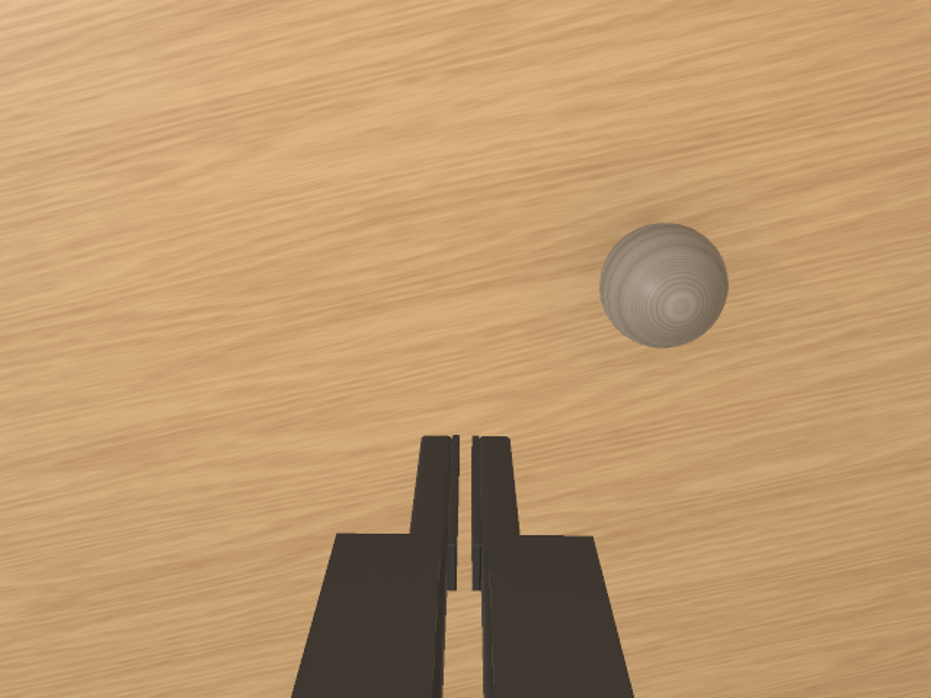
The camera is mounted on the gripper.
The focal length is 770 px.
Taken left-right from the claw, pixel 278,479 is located 6.9 cm to the left.
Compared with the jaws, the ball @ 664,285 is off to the right.
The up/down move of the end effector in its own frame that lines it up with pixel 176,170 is 4.3 cm up.
